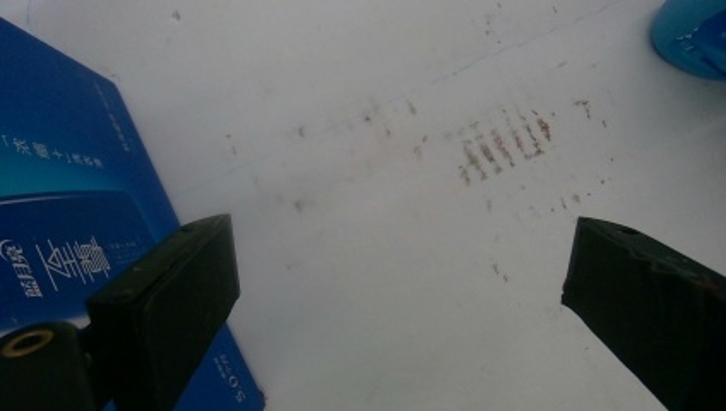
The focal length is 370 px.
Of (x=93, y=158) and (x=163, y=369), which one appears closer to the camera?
(x=163, y=369)

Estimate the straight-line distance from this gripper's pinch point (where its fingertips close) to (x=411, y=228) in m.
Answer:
0.148

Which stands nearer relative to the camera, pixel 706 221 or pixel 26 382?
pixel 26 382

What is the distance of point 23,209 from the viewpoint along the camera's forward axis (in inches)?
5.34

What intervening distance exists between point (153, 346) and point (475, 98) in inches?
9.86

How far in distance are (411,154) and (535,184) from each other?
3.55 inches

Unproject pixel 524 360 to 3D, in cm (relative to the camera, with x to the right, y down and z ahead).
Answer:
(11.4, 10.9, 26.2)

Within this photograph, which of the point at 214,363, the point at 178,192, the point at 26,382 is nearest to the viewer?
the point at 26,382

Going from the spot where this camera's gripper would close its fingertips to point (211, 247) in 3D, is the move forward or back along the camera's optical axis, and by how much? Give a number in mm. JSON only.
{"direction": "back", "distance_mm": 31}

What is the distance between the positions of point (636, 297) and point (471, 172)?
195 mm

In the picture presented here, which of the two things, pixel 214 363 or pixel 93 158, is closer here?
pixel 93 158

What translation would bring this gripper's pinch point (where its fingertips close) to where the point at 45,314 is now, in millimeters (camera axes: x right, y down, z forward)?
(-118, 29, 12)

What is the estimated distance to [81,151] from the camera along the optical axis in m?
0.184

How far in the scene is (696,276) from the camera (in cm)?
6.1

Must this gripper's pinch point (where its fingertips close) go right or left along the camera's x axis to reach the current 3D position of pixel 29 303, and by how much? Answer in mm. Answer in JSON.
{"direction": "left", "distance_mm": 120}

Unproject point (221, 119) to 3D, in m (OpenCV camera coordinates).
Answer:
(-0.098, -0.060, 0.257)

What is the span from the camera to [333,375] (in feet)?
0.845

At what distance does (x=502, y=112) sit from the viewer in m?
0.262

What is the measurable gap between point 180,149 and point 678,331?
271 mm

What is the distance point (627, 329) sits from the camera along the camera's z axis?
0.246 feet

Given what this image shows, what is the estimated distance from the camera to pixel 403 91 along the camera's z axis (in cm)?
26.0

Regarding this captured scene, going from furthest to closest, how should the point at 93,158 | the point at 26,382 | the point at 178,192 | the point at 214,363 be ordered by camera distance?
the point at 178,192
the point at 214,363
the point at 93,158
the point at 26,382

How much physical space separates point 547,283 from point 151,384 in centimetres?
26.1

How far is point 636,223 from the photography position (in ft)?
0.868

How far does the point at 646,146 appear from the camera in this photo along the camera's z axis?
26.5 centimetres

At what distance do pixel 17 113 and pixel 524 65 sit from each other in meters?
0.287

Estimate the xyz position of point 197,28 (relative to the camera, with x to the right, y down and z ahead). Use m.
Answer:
(-0.115, -0.124, 0.257)
